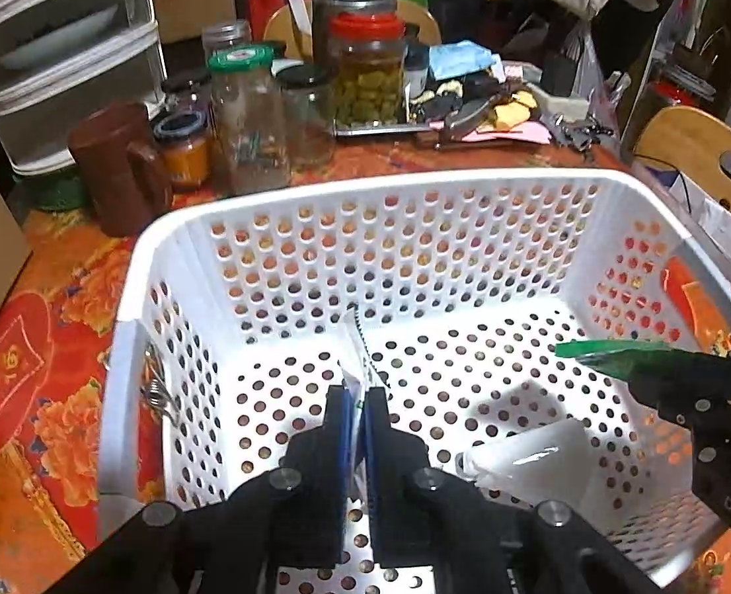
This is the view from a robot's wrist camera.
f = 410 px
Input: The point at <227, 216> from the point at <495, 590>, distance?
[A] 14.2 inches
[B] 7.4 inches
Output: B
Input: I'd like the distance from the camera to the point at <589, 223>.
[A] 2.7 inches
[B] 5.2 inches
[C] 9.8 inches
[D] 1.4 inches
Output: C
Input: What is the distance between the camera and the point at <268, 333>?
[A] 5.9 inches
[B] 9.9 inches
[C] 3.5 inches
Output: B
